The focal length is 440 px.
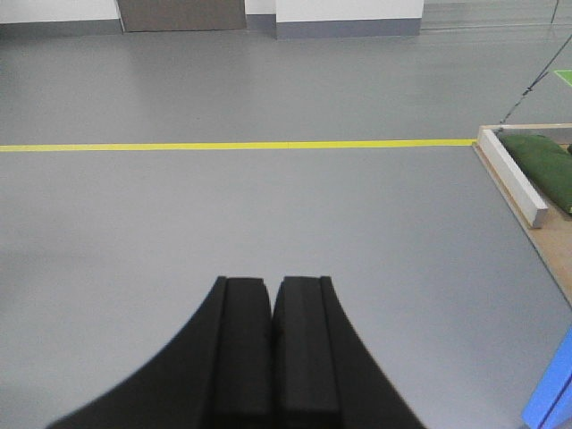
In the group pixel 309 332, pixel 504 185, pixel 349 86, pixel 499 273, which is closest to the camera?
pixel 309 332

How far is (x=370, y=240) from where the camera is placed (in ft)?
4.608

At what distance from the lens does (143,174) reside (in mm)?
1790

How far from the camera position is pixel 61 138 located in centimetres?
207.4

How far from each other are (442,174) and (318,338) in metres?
1.686

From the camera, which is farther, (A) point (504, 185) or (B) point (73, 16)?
(B) point (73, 16)

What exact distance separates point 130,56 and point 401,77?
175.0 cm

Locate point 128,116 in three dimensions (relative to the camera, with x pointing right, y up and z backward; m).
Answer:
(-0.735, 0.393, -2.233)

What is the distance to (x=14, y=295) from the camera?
130.6cm

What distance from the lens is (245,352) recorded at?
0.106 m

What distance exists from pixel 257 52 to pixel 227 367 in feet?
9.692

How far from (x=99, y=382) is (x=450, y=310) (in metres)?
0.900

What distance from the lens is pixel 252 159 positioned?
1834 mm

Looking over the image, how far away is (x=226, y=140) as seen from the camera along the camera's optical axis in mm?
1976

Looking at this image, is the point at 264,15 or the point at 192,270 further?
the point at 264,15

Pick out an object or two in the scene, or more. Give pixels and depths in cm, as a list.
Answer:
- white wooden beam (512, 173): 150.9 cm
- green bag (545, 161): 153.5 cm

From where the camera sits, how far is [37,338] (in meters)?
1.177

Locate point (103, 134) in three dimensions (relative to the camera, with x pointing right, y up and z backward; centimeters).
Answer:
(-80.6, 28.4, -209.3)
